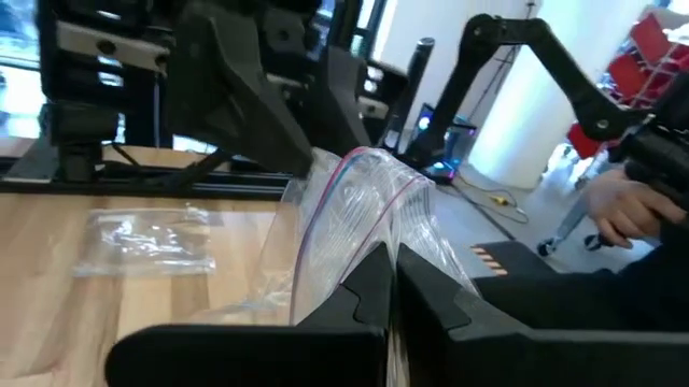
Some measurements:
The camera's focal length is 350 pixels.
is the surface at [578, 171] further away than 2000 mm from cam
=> Yes.
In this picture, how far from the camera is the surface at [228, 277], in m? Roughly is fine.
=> 0.48 m.
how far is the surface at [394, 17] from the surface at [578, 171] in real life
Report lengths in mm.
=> 2329 mm.
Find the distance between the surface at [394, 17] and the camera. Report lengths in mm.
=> 2790 mm.
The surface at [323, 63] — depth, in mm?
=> 176 mm.
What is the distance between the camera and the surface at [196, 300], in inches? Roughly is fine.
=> 17 in.
